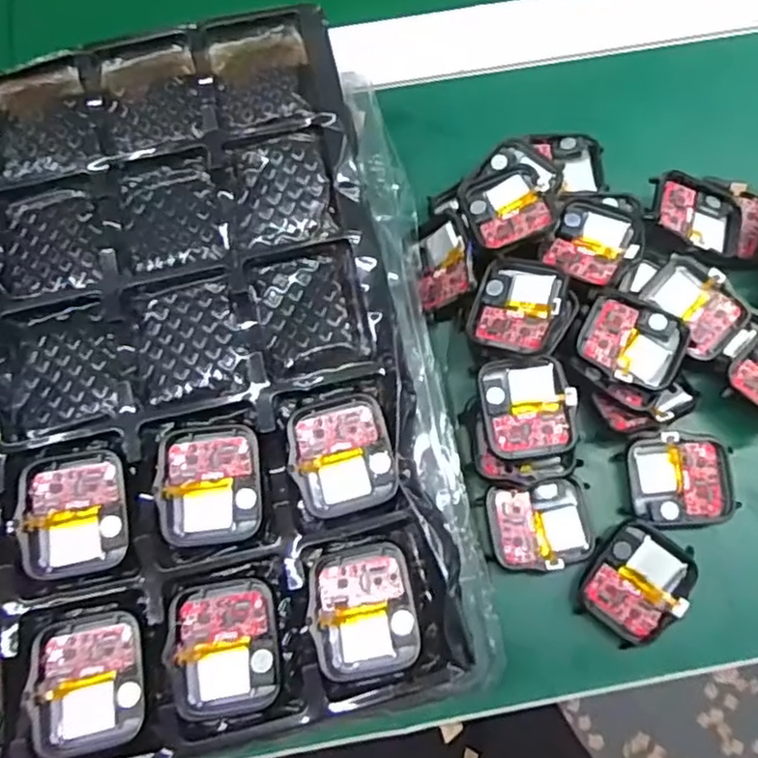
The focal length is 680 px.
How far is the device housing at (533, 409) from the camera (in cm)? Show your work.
Edge pixels: (527, 358), (527, 460)
Physical size ~ 4.2 cm
Size in the image = 460 - 358 = 102 px
Depth = focal length * physical size / size in the image = 680 * 4.2 / 102 = 28.0 cm
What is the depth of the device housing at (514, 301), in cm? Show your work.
Edge pixels: (469, 312), (575, 312)
Physical size ~ 4.5 cm
Size in the image = 575 - 469 = 106 px
Depth = focal length * physical size / size in the image = 680 * 4.5 / 106 = 28.9 cm
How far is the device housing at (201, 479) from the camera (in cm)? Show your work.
Edge pixels: (208, 429), (208, 546)
Physical size ~ 4.3 cm
Size in the image = 546 - 429 = 117 px
Depth = focal length * physical size / size in the image = 680 * 4.3 / 117 = 25.0 cm
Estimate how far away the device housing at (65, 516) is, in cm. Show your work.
Edge pixels: (71, 457), (71, 578)
Physical size ~ 4.3 cm
Size in the image = 578 - 457 = 121 px
Depth = focal length * physical size / size in the image = 680 * 4.3 / 121 = 24.2 cm
